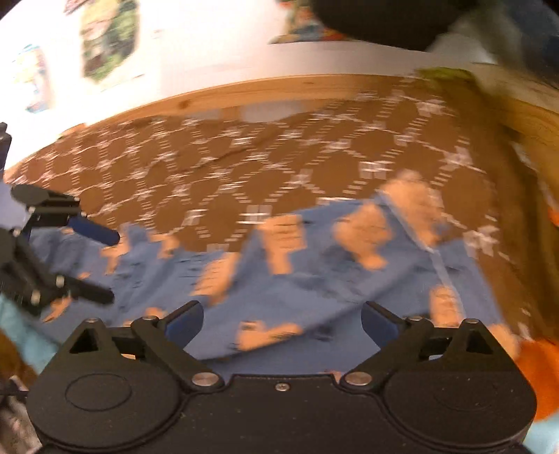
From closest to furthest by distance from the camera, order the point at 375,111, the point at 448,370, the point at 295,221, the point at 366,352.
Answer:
the point at 448,370
the point at 366,352
the point at 295,221
the point at 375,111

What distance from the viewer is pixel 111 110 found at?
592 millimetres

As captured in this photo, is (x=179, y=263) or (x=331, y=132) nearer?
(x=179, y=263)

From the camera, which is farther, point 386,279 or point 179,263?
point 179,263

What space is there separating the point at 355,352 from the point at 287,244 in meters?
0.144

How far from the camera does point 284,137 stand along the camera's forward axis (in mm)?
463

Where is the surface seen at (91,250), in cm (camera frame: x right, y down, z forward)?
(-30.6, 1.8, 33.5)

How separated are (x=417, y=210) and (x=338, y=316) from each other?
14.6cm

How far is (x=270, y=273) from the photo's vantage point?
0.947 ft

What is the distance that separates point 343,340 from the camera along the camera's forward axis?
20.4 cm

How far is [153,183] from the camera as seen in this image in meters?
0.462

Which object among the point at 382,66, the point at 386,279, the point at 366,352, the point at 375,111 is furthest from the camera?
the point at 382,66

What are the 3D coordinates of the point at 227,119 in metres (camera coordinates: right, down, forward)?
(-0.126, -0.272, 0.543)

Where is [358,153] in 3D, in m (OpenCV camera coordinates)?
(0.103, -0.117, 0.332)

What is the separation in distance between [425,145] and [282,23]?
454mm

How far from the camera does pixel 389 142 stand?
324mm

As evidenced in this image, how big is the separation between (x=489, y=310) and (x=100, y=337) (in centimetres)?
25.7

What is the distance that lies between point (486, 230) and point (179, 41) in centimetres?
74.2

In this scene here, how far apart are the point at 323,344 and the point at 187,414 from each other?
18.1cm

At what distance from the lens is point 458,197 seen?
0.241 m

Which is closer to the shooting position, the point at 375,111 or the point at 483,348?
the point at 483,348

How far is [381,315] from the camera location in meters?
0.105

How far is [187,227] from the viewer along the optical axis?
1.196ft
